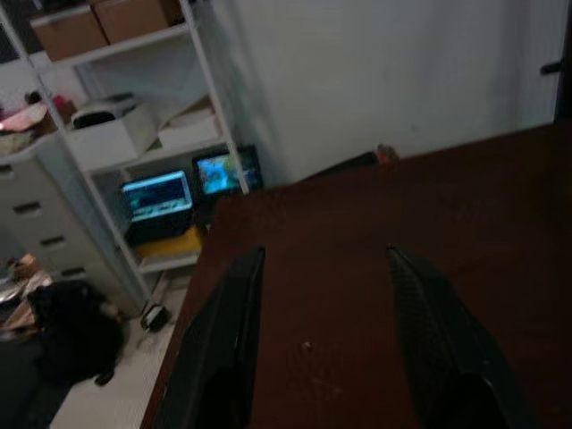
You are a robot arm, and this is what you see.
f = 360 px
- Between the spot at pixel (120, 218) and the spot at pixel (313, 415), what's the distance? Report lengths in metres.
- 1.283 meters
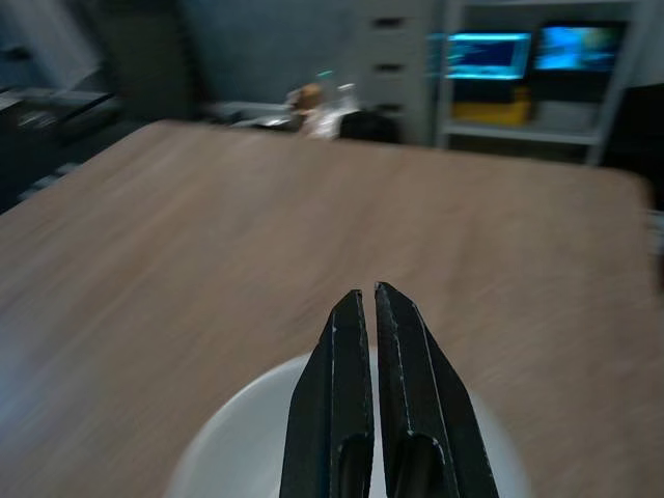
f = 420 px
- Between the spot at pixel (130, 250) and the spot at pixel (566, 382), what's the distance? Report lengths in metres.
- 0.383 meters
